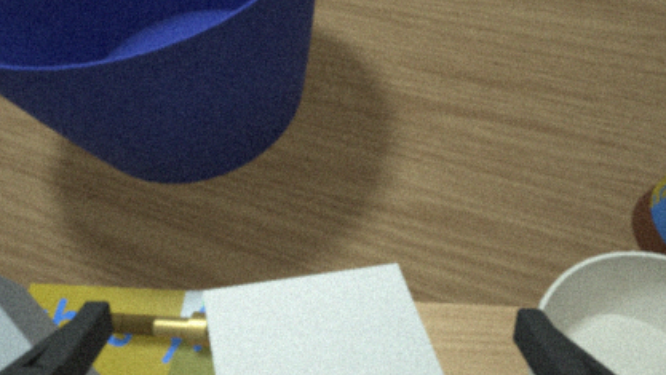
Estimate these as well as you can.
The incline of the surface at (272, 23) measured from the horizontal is 83°.
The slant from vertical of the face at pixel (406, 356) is 62°.
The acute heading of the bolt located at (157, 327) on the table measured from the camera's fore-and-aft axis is 83°.
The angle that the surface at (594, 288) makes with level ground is 56°.
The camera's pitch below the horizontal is 61°.
